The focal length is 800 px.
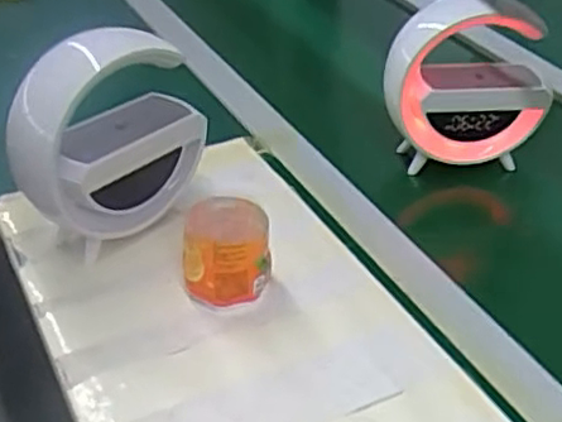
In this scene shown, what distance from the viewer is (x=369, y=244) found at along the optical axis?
2.115 feet

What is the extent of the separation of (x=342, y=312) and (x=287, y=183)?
0.165 m

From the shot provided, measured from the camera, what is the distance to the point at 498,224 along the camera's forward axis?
0.794 m

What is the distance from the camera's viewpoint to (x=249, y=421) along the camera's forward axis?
49.9cm

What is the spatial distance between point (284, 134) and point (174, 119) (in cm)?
20.9

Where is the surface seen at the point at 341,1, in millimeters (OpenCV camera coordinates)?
(93, -322, 1231)

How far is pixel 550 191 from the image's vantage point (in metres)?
0.770

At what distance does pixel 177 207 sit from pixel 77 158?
0.110 metres

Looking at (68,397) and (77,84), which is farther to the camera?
(77,84)

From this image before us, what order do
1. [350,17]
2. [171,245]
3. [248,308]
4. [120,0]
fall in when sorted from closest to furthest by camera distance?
[248,308] → [171,245] → [120,0] → [350,17]

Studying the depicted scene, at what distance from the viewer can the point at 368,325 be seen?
56.8 centimetres

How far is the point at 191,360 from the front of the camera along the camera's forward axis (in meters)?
0.542

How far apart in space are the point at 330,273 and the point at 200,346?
0.394 ft

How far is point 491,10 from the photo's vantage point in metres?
0.678

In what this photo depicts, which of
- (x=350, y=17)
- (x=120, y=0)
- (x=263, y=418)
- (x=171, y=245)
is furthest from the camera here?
(x=350, y=17)

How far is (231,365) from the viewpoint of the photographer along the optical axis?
53.7cm

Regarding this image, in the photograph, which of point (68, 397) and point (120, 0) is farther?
point (120, 0)

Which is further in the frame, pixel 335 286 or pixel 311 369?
pixel 335 286

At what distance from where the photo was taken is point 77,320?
0.579 meters

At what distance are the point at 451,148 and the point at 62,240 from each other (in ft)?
1.161

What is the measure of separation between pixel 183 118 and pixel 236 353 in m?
0.192

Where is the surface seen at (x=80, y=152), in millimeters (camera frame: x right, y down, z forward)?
(-143, -42, 576)

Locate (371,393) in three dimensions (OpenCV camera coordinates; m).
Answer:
(0.059, 0.117, 0.517)
